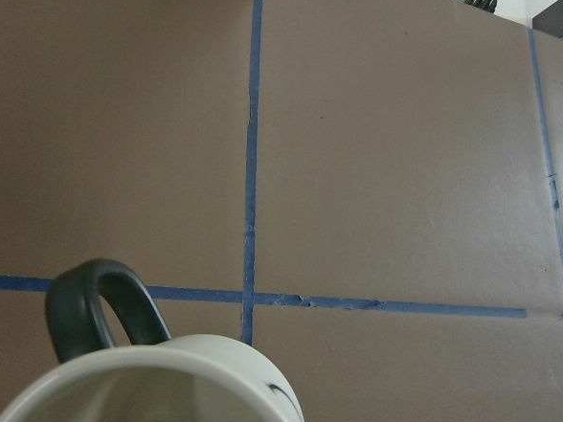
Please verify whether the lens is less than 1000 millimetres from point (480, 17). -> Yes.
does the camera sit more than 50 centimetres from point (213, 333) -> No.
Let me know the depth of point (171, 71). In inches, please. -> It's about 15.9 inches away.
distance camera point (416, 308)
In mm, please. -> I'd say 439 millimetres.
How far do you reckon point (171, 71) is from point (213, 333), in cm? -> roughly 23.5 centimetres
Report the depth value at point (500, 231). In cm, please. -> It's 50.6 centimetres away.
